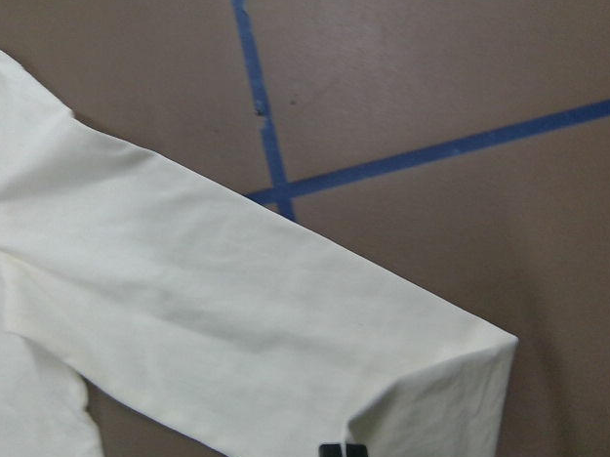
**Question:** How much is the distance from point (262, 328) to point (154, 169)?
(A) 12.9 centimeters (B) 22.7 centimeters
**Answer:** A

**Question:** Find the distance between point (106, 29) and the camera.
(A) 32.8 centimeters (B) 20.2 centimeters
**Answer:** A

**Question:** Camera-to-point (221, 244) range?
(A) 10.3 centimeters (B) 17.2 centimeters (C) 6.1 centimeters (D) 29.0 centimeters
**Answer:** D

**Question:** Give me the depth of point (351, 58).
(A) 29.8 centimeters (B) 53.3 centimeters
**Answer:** A

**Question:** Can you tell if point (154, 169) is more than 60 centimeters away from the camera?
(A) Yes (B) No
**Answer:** B

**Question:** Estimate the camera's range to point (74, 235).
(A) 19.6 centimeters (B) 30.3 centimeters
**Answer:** B

